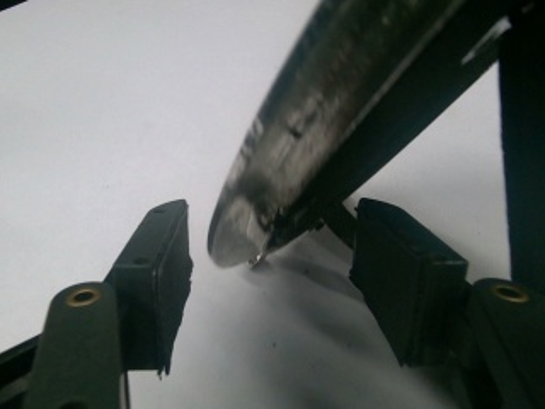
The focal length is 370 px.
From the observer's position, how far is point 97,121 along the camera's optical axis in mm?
242

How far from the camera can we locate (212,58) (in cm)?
29.6

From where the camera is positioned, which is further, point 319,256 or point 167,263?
point 319,256

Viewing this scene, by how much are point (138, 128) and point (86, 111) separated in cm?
5.0

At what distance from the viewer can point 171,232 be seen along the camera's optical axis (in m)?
0.08

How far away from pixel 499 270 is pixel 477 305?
112 mm

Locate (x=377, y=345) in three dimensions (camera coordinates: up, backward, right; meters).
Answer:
(-0.052, -0.141, 0.039)

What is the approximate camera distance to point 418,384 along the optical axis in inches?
5.19

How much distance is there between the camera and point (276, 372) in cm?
13.5

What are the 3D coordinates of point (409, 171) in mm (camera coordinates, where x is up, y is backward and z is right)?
(18, -203, 72)

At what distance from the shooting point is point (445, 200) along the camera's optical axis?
0.619 ft

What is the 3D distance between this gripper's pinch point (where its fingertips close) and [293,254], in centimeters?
5.9

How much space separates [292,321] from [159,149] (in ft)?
0.44

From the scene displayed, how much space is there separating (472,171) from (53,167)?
236 mm

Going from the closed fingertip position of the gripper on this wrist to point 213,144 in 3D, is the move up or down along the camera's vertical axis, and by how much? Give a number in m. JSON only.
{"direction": "up", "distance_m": 0.043}

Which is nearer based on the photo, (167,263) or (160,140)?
(167,263)

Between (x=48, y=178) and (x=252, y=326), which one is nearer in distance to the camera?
(x=252, y=326)

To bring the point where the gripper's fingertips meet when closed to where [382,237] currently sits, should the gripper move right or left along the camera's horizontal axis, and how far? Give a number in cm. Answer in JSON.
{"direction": "right", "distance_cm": 2.5}

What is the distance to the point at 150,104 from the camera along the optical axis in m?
0.25

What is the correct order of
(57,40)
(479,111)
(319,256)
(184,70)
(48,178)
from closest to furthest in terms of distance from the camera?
(319,256), (48,178), (479,111), (184,70), (57,40)

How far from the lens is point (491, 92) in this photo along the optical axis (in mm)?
249

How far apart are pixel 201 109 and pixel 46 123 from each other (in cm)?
10.9

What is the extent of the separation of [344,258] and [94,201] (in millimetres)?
133

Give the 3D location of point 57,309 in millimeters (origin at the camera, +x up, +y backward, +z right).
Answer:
(-19, -62, -38)

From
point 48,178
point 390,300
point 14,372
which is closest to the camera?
point 14,372

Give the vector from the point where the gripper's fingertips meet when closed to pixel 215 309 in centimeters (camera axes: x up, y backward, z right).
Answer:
(-3.7, -3.9, -2.3)

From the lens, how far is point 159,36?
0.33 meters
